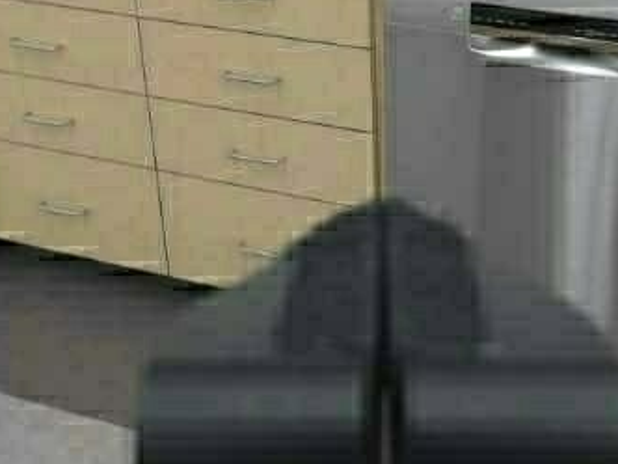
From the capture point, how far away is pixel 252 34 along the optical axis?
1.92 m

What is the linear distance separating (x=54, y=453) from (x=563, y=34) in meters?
1.02

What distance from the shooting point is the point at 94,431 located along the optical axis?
2.03 meters

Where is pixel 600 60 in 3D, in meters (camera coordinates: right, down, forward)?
(0.401, -0.236, 1.670)

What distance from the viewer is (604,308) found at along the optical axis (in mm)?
1855

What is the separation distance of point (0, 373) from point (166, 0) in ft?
2.34

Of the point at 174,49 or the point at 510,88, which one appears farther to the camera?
the point at 174,49

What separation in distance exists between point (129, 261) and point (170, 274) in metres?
0.09

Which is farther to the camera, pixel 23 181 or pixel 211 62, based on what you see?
pixel 23 181

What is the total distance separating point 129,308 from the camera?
7.623ft

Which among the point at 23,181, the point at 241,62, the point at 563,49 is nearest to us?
the point at 563,49

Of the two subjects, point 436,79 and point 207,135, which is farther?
point 207,135

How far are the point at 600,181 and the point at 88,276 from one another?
108.7cm

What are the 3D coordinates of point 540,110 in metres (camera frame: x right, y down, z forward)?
(0.332, -0.174, 1.748)

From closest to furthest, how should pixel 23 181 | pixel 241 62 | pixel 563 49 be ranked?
pixel 563 49 < pixel 241 62 < pixel 23 181

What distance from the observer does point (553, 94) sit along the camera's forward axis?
1726 millimetres

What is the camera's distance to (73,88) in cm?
213.5

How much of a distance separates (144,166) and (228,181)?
165 millimetres

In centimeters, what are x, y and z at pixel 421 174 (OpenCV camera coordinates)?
(17.4, -8.9, 189.4)

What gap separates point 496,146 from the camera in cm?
181.0

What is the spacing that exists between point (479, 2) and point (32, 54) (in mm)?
831

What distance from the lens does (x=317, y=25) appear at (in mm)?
1854

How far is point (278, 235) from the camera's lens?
2.08 meters
